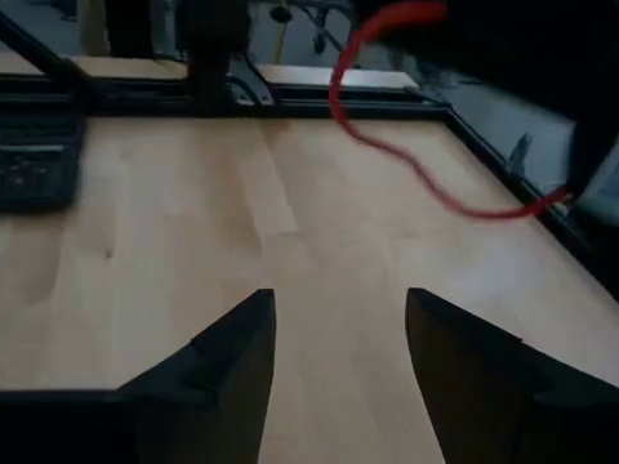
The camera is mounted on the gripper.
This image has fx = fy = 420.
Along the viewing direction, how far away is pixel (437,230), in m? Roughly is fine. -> 0.47 m
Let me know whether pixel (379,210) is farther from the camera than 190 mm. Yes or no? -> yes
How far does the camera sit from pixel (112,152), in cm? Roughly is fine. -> 47 cm
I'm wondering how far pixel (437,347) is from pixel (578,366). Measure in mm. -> 357 mm
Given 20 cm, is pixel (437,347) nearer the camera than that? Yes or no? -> yes
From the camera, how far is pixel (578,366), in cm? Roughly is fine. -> 36 cm
